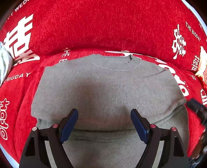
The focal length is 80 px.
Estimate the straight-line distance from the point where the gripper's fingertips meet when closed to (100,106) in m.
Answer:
0.023

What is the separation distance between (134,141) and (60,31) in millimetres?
369

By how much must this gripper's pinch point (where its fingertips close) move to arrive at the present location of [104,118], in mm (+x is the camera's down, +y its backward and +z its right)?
(20, -8, 1)

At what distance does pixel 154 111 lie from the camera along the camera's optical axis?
0.489 feet

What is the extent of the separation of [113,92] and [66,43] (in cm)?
24.7

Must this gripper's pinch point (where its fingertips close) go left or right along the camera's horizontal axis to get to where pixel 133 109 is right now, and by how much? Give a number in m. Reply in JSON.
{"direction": "right", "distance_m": 0.044}

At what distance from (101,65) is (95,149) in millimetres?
212

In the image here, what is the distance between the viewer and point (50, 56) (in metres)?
0.293

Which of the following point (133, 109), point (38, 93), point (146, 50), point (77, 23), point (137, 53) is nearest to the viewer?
point (133, 109)

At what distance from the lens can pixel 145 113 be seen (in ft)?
0.484

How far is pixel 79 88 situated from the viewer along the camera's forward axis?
0.560ft

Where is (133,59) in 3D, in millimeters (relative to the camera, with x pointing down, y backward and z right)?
(-105, -261, 107)

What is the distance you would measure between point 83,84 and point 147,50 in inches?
12.14

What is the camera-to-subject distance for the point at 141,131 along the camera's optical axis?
7.3cm

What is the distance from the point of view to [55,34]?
0.646 feet

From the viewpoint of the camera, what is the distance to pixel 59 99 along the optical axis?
147 millimetres

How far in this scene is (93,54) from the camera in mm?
259

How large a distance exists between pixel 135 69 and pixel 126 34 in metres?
0.135

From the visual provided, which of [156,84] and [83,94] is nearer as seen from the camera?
[83,94]

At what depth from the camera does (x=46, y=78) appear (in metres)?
0.170

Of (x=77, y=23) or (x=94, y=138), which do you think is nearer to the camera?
(x=94, y=138)

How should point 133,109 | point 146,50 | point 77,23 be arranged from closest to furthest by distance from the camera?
point 133,109, point 77,23, point 146,50

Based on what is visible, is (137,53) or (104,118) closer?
(104,118)

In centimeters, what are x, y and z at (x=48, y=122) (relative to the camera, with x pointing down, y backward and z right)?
(6.4, -11.2, -10.6)

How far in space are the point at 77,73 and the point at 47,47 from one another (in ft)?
0.698

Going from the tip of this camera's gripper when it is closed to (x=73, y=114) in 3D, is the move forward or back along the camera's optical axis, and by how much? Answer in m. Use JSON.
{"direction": "back", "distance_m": 0.034}

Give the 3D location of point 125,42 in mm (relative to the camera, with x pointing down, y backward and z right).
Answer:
(-174, -256, 80)
